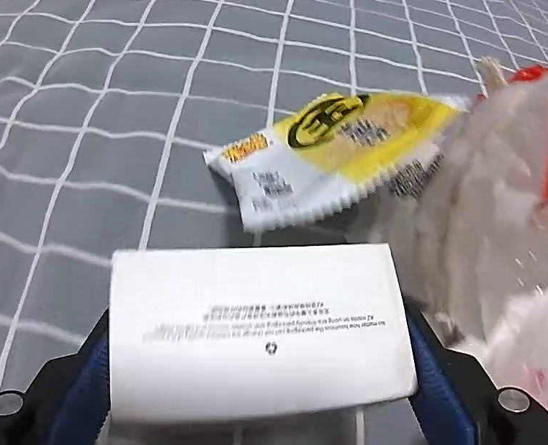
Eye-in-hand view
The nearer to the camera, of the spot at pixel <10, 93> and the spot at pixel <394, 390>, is the spot at pixel <394, 390>.
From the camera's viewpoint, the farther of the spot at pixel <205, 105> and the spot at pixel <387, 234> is the spot at pixel <205, 105>.
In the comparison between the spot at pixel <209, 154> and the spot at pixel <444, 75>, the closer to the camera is the spot at pixel <209, 154>.
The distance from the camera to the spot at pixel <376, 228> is 188 mm.
